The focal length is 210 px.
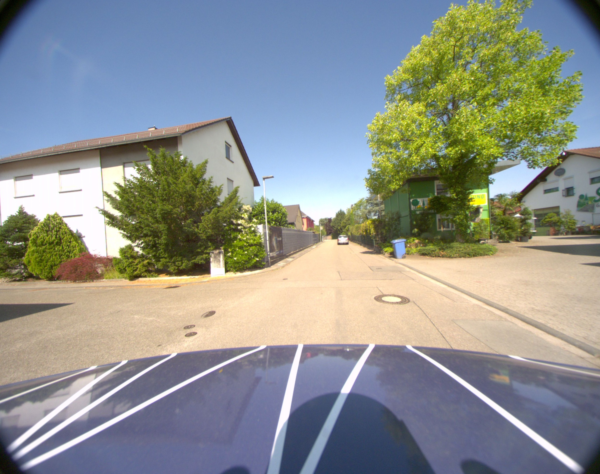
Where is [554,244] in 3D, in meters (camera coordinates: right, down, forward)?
(15.09, 0.29, 12.54)

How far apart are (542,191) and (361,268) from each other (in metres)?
36.6

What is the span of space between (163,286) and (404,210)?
18791 millimetres

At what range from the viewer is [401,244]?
1181cm

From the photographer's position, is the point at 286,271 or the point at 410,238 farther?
the point at 410,238

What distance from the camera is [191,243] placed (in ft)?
36.3

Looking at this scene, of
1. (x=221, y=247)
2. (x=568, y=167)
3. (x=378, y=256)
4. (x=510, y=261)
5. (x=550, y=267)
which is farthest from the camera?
(x=568, y=167)

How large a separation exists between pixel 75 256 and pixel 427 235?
21239 millimetres

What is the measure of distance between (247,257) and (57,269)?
1016 centimetres

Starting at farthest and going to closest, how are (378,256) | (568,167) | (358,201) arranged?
(358,201) → (568,167) → (378,256)

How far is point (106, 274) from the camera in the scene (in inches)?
414

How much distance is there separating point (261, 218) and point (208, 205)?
405 inches

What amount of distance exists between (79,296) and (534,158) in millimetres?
19931

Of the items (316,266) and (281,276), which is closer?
(281,276)

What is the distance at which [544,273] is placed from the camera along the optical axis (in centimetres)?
643

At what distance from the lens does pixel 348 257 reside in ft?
43.7

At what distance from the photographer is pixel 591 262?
292 inches

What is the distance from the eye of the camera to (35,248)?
10.6 meters

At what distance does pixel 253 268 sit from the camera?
10.8 metres

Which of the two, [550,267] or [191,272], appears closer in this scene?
[550,267]

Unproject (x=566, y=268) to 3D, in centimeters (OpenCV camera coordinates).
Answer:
(861, 95, 682)

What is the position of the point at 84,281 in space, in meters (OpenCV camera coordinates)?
(-10.74, 2.09, 10.43)

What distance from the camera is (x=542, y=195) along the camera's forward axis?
28483 millimetres
